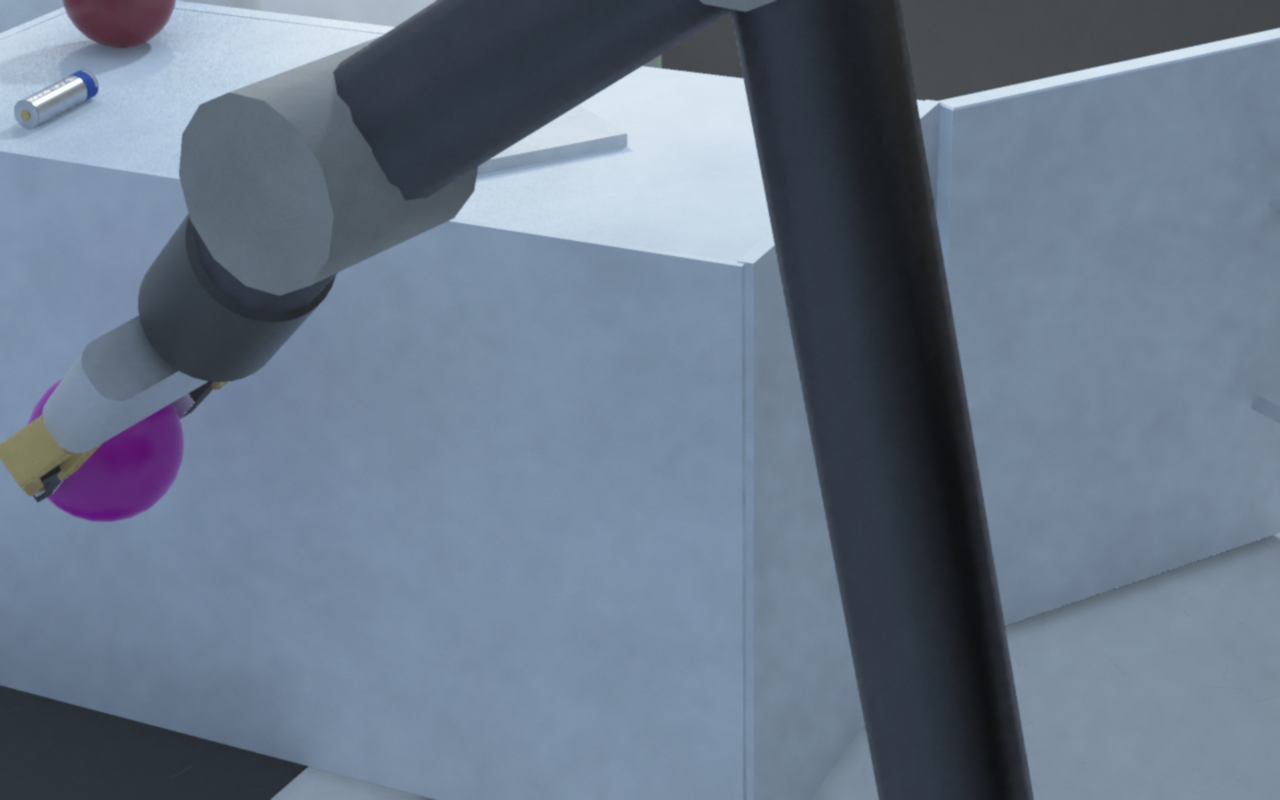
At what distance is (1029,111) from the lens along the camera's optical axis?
1180mm

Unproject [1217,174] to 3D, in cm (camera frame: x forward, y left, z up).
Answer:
(125.9, -29.3, 11.4)

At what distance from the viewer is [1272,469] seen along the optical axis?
4.469 feet

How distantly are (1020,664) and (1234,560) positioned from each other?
0.17 m

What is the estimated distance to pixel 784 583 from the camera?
42.44 inches

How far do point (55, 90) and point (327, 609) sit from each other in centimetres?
27.5

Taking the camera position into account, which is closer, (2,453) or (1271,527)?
(2,453)

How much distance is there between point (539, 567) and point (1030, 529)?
315 millimetres

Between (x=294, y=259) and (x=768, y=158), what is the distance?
155 millimetres

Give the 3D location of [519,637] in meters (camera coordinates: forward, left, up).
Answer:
(1.106, 0.054, -0.106)

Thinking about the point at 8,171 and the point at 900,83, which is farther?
the point at 8,171

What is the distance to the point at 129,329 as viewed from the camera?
0.92 m

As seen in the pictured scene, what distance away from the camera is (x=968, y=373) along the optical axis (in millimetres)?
1221

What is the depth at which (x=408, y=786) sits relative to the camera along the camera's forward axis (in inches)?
46.10

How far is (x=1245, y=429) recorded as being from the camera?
1339 millimetres

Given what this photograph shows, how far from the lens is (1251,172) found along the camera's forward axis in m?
1.27

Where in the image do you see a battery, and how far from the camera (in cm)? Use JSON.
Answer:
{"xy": [56, 99], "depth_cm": 116.1}

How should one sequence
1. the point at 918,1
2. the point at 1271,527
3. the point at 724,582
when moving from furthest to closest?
the point at 918,1, the point at 1271,527, the point at 724,582
